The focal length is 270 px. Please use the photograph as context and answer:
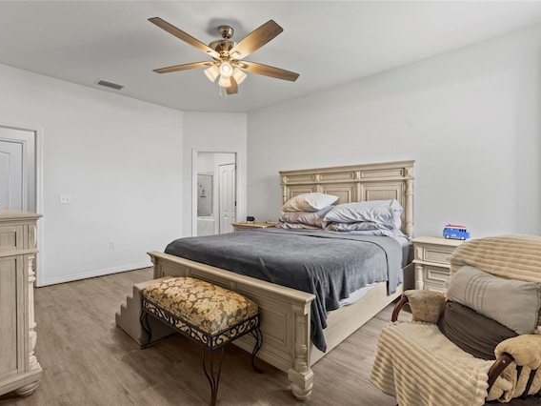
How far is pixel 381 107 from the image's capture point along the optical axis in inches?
136

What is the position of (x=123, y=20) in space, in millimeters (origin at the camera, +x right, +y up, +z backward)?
(-1311, 1634, -2515)

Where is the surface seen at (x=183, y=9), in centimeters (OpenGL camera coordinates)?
(-73, 163, -234)

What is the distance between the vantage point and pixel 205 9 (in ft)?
7.64

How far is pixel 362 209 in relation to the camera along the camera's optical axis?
3.10 meters

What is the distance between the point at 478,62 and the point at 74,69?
4.64 meters

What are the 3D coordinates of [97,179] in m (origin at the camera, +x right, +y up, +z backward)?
(-2.53, 0.34, -4.15)

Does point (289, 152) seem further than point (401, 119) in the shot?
Yes

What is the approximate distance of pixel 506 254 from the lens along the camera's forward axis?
1.39 metres

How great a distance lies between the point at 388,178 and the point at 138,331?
3044 millimetres

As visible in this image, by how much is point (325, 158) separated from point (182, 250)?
246 centimetres

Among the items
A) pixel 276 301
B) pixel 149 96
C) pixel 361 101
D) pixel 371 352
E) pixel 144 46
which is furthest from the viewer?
pixel 149 96

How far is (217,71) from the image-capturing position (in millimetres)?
2617

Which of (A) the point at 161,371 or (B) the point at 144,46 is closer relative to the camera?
(A) the point at 161,371

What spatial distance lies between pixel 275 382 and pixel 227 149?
4114 mm

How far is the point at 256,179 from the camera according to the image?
502 cm

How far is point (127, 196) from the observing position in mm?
4457

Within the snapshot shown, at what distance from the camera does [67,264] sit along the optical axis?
12.7 feet

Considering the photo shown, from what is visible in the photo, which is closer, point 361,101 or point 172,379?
point 172,379

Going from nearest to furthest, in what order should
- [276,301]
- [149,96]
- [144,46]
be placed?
[276,301]
[144,46]
[149,96]

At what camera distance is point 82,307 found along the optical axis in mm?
2960

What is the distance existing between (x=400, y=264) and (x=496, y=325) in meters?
1.45

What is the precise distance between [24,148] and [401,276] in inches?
187
